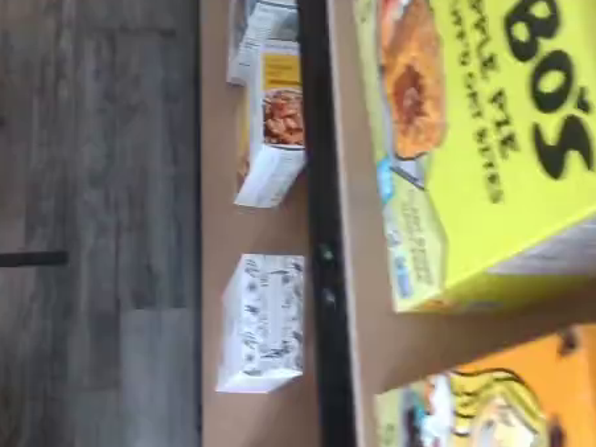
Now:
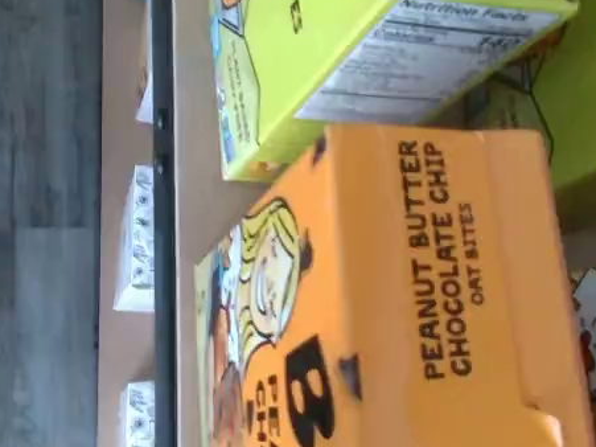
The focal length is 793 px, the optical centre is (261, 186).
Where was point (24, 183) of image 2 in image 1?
[128, 265]
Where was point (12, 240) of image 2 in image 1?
[117, 320]
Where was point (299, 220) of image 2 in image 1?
[543, 400]
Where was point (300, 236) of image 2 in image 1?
[546, 417]
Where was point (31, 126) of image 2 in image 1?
[133, 210]
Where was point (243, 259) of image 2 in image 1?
[457, 413]
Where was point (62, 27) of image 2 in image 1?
[161, 115]
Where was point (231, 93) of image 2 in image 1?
[408, 236]
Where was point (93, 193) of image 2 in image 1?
[192, 274]
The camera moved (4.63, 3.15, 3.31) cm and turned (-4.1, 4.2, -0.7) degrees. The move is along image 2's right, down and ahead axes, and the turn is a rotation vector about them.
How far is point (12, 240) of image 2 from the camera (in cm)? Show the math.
In image 1: (117, 320)
Lens distortion: small
Corrected for the turn = (117, 320) rotated by (4.1, -4.2, 0.7) degrees = (56, 262)
Parallax in x = 56 - 12 = 44 px
Pixels from centre = 56 - 261 = -205 px
Depth = (focal length * move right - pixels from centre * move ahead) / parallax = (793 * 4.63 - (-205) * 3.31) / 44 = (3671.59 - (-678.55)) / 44 = 4350.14 / 44 = 98.9 cm
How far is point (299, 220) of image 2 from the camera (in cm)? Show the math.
In image 1: (543, 400)
Lens distortion: small
Corrected for the turn = (543, 400) rotated by (4.1, -4.2, 0.7) degrees = (473, 339)
Parallax in x = 473 - 299 = 174 px
Pixels from centre = 473 - 261 = 212 px
Depth = (focal length * move right - pixels from centre * move ahead) / parallax = (793 * 4.63 - 212 * 3.31) / 174 = (3671.59 - 701.72) / 174 = 2969.87 / 174 = 17.1 cm
